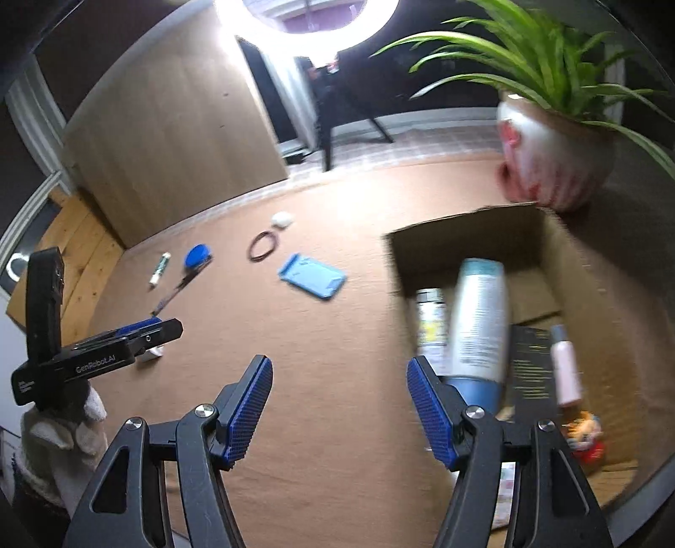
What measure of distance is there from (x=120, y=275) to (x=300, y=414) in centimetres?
64.2

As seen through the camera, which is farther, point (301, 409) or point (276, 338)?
point (276, 338)

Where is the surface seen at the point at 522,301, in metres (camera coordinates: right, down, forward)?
(0.175, 0.008, 0.202)

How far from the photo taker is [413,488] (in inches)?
6.11

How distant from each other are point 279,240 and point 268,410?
22.8 cm

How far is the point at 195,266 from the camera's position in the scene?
381 millimetres

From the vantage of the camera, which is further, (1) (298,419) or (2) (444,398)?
(1) (298,419)

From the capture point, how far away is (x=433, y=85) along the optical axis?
0.393 metres

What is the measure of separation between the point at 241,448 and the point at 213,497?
0.031 meters

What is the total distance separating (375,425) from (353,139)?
52.6 cm

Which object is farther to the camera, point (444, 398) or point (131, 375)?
point (131, 375)

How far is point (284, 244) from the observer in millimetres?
349

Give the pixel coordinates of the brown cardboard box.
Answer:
(591, 291)

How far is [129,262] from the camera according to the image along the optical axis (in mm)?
530

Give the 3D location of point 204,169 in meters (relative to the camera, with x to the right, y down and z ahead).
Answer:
(-0.274, -0.252, 0.440)

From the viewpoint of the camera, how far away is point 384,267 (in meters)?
0.279

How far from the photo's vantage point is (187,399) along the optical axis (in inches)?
10.15

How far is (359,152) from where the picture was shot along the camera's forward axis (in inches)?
17.59
